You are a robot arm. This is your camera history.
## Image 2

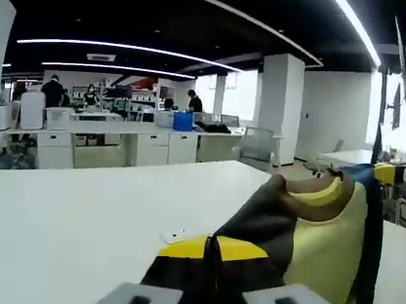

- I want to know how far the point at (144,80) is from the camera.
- 5.5 meters
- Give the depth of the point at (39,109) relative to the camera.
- 1.5 meters
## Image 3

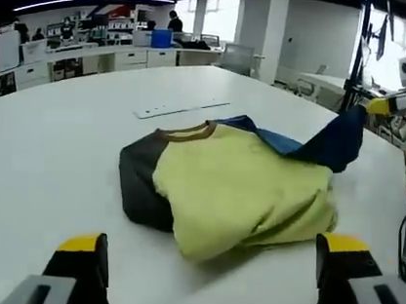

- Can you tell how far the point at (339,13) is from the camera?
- 3.1 meters
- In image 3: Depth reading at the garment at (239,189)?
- 0.3 meters
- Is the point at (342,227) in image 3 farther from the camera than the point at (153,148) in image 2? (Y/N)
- N
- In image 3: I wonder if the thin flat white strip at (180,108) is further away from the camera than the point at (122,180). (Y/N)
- Y
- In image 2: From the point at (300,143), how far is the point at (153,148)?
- 4.0 meters
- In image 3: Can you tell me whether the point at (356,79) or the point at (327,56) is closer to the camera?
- the point at (356,79)
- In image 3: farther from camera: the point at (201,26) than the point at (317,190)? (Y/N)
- Y
